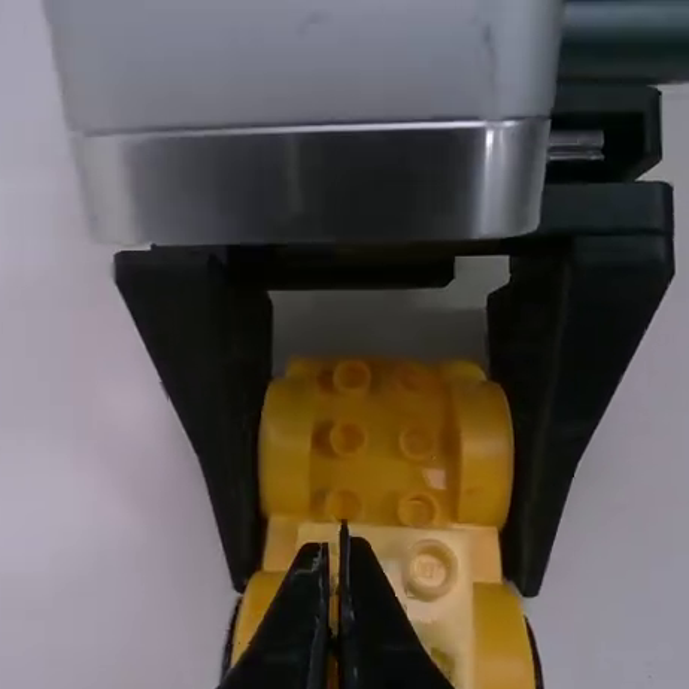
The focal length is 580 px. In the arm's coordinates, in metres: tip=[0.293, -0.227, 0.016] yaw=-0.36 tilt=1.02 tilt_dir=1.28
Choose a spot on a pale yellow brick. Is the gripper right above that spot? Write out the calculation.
Pale yellow brick: at (427, 562)
Spot straight below the gripper: (354, 625)
Gap right in the image: about 0.017 m
Gap up in the image: about 0.006 m
Image right, in the arm's axes = (cos(yaw), sin(yaw)) = (cos(-0.36), sin(-0.36)) = (0.936, -0.352)
Image up, in the arm's axes = (-sin(yaw), cos(yaw)) = (0.352, 0.936)
Move = gap right * image right + gap up * image up = 0.017 * (0.936, -0.352) + 0.006 * (0.352, 0.936) = (0.018, 0.000) m
Goal = tip + move = (0.293, -0.227) + (0.018, 0.000) = (0.311, -0.227) m
Length of the move = sqrt(0.018^2 + 0.000^2) = 0.018 m
Lined up (within 0.02 m)? 0.018 < 0.02, so yes
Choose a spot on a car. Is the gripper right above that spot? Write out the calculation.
Car: at (389, 460)
Spot straight below the gripper: (354, 625)
Gap right in the image: about 0.011 m
Gap up in the image: about 0.030 m
Image right, in the arm's axes = (cos(yaw), sin(yaw)) = (cos(-0.36), sin(-0.36)) = (0.936, -0.352)
Image up, in the arm's axes = (-sin(yaw), cos(yaw)) = (0.352, 0.936)
Move = gap right * image right + gap up * image up = 0.011 * (0.936, -0.352) + 0.030 * (0.352, 0.936) = (0.021, 0.024) m
Goal = tip + move = (0.293, -0.227) + (0.021, 0.024) = (0.314, -0.203) m
Length of the move = sqrt(0.021^2 + 0.024^2) = 0.032 m
Lined up (within 0.02 m)? 0.032 >= 0.02, so no
